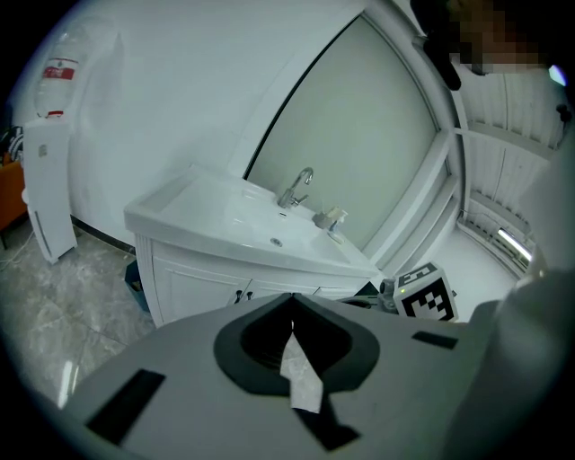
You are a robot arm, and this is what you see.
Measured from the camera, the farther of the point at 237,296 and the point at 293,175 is the point at 293,175.
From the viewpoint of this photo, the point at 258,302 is 3.5 in away.
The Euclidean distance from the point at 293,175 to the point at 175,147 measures 27.6 in.
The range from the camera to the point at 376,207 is 50.3 in.
